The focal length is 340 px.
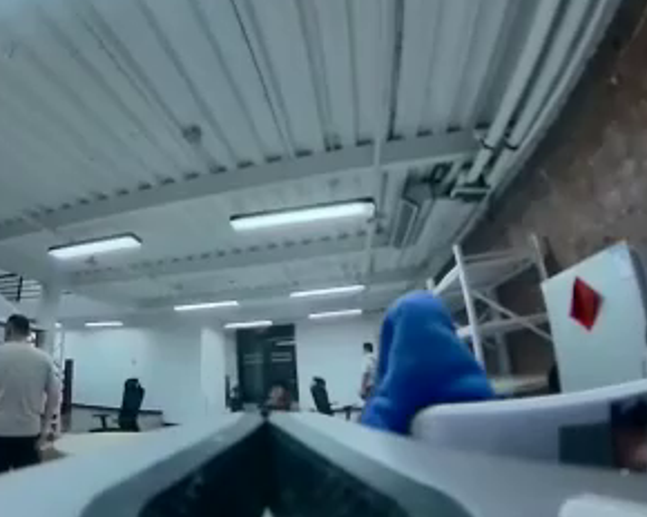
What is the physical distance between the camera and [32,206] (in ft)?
7.962

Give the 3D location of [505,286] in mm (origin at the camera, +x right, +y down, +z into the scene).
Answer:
(1599, 245, 2872)

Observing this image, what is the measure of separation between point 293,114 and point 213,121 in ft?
1.739

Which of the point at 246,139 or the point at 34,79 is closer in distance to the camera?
the point at 34,79

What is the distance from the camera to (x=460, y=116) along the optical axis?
2.308m

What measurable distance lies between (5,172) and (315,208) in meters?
2.610

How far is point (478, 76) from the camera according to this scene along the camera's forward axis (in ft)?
6.383

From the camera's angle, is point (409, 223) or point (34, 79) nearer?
point (34, 79)

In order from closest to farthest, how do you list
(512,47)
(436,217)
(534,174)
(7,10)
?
(7,10)
(512,47)
(534,174)
(436,217)

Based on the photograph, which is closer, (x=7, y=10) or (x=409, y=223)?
(x=7, y=10)

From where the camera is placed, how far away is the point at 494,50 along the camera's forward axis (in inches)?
68.56

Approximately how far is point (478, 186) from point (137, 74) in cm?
245.7

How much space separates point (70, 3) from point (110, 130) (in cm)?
94.6

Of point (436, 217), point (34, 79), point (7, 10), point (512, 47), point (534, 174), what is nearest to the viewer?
point (7, 10)

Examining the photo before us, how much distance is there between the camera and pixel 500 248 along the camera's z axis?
2.900 meters

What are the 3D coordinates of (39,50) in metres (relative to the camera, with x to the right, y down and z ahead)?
(-1.404, -1.096, 1.141)

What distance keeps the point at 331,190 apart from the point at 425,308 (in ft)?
9.852

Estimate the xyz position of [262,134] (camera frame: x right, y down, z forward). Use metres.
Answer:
(-0.406, -0.866, 2.208)

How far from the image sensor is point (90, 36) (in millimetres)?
1193

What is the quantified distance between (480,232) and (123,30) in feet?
10.953

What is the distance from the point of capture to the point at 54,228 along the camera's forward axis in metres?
2.554

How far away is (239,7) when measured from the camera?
129.9cm

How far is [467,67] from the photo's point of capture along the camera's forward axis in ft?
6.127
